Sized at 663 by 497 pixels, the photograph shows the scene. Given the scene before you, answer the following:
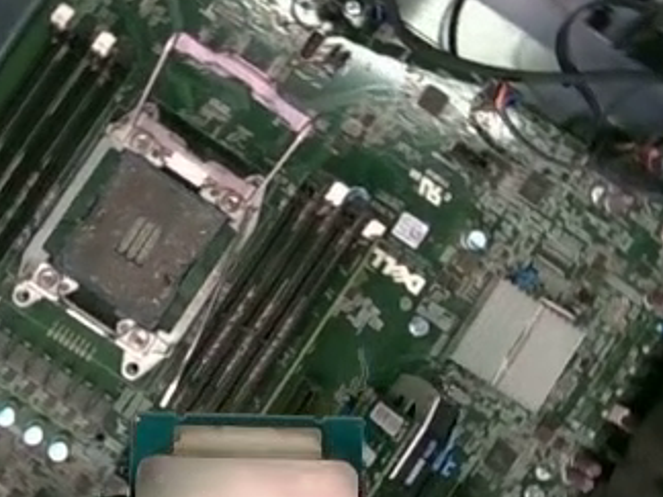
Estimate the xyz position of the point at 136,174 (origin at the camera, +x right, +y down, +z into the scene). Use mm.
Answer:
(-83, -31, 337)

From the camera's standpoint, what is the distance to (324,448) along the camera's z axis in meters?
0.16

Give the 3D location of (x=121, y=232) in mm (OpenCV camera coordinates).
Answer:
(-89, -7, 337)

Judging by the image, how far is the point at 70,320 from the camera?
33.5 centimetres

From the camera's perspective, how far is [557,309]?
367mm

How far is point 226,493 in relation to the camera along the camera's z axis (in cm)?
15.3

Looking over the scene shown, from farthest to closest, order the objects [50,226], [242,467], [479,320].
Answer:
1. [479,320]
2. [50,226]
3. [242,467]

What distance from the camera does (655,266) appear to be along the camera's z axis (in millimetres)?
384

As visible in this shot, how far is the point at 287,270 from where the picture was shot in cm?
35.0

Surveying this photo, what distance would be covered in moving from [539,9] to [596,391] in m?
0.17

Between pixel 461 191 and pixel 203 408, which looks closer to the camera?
pixel 203 408

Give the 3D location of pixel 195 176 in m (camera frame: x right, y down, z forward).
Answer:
(-0.057, -0.030, 0.339)

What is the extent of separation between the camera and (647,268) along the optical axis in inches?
15.07

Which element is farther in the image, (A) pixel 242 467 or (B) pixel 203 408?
(B) pixel 203 408

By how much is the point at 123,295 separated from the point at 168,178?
53 millimetres

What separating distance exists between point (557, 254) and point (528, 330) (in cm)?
3.7

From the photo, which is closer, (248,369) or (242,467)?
(242,467)

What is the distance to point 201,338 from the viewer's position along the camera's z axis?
1.129ft

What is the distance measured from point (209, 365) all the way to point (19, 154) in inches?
4.77

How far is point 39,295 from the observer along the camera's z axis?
332mm

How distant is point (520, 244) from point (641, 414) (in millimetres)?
88

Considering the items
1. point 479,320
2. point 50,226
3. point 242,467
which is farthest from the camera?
point 479,320

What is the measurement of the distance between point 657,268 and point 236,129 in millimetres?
196
